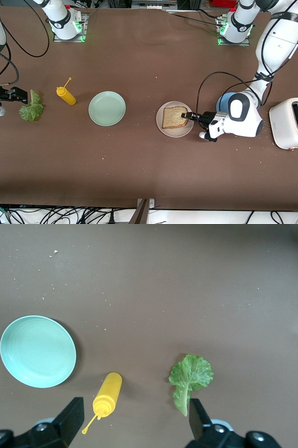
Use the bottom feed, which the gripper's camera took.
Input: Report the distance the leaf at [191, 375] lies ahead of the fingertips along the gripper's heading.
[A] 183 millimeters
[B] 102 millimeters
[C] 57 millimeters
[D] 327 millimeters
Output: [D]
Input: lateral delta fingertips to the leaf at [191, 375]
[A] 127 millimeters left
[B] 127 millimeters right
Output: [B]
